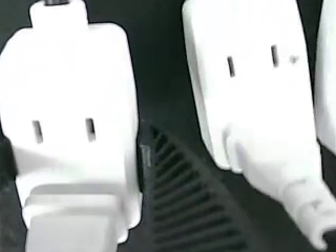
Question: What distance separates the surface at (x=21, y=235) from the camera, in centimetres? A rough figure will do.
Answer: 17 centimetres

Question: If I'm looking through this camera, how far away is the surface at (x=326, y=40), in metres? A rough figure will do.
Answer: 0.14 metres

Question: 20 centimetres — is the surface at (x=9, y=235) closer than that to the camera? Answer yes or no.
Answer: yes

